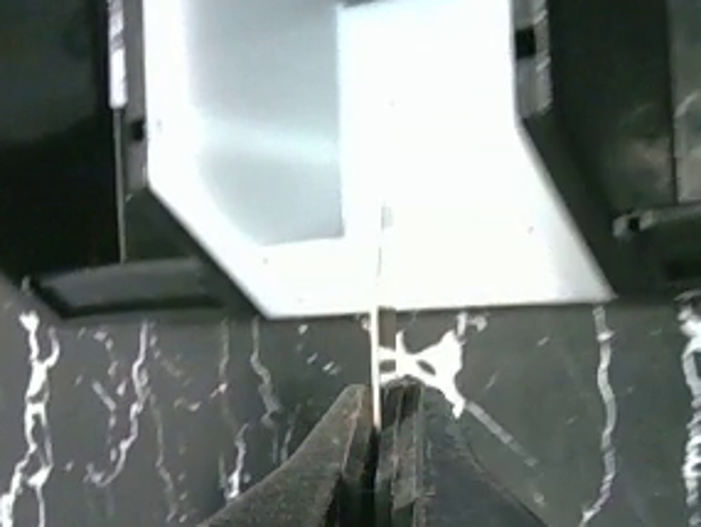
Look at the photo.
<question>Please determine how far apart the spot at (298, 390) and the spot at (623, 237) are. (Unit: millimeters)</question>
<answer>Estimated: 162 millimeters.</answer>
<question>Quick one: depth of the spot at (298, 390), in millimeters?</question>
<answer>Depth: 357 millimeters.</answer>
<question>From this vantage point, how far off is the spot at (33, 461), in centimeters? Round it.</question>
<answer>The depth is 46 centimeters.</answer>
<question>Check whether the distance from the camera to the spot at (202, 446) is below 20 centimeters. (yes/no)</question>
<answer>No</answer>
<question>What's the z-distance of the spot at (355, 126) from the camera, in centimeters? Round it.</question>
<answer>Roughly 34 centimeters.</answer>
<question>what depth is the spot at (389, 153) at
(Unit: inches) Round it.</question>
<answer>Maybe 13 inches.</answer>
